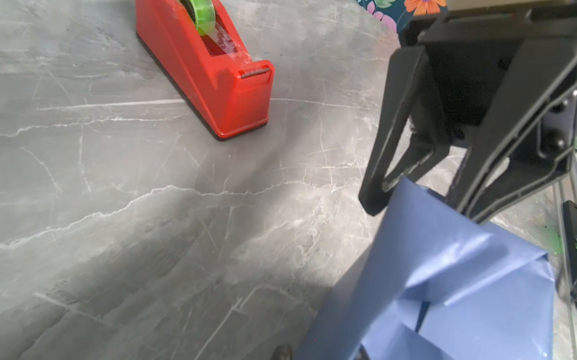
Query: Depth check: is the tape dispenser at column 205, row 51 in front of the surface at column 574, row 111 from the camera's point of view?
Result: No
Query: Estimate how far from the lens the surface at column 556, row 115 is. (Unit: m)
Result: 0.117 m.
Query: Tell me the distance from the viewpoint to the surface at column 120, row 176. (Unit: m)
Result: Approximately 0.252 m.
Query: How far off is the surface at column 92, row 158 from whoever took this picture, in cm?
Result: Approximately 25.3 cm.
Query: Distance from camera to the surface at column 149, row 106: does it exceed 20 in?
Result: No
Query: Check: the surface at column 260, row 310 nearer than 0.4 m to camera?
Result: Yes
